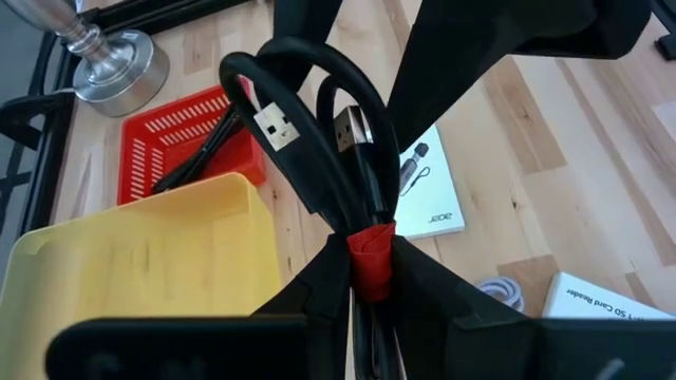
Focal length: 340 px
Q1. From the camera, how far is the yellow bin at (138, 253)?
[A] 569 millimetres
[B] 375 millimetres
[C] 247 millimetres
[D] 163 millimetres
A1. B

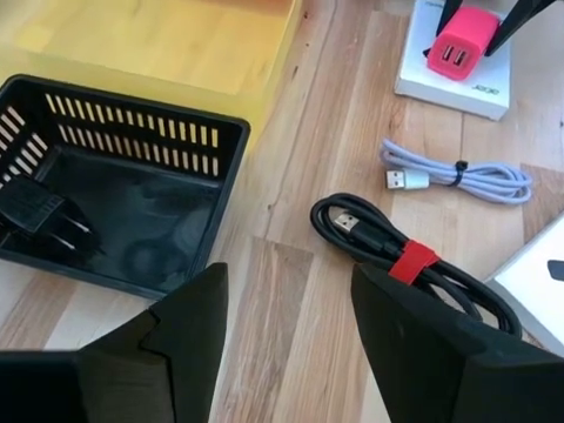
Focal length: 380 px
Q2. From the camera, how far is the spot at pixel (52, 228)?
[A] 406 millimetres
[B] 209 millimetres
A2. B

